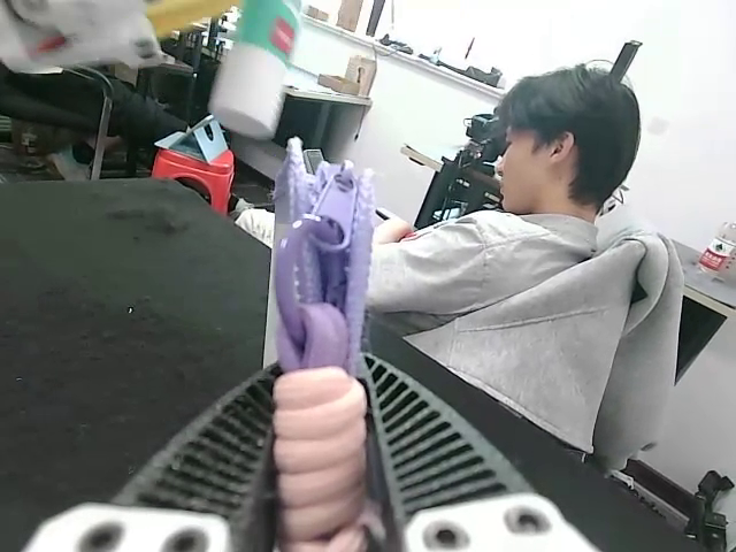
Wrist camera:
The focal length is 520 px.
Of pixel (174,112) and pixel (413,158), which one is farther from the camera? Pixel (174,112).
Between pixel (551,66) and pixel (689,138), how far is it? 0.59 metres.
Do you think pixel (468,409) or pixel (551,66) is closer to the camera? Pixel (468,409).
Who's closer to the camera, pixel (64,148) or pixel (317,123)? Pixel (64,148).
